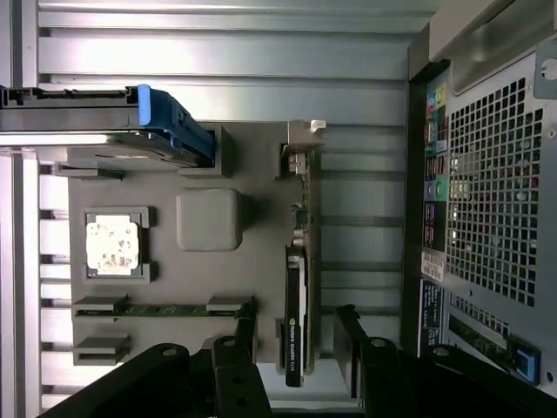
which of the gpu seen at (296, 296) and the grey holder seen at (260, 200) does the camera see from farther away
the grey holder

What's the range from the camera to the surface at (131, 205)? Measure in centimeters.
29.7 centimeters

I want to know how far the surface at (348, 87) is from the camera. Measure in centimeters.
29.5 centimeters

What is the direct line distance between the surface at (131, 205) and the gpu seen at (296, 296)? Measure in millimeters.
169 millimeters

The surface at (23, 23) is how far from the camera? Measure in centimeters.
29.9 centimeters

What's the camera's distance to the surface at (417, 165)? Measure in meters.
0.278 meters

